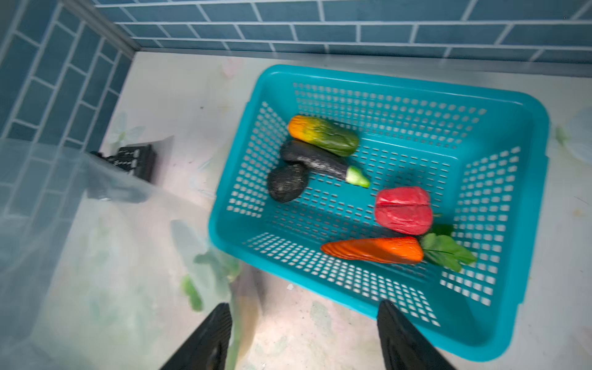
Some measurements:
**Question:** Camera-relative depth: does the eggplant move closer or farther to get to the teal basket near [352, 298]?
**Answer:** closer

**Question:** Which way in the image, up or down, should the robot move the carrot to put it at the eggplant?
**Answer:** up

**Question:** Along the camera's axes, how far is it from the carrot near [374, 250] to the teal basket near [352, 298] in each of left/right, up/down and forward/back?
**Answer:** left: 2.0 inches; down: 1.2 inches; back: 2.8 inches

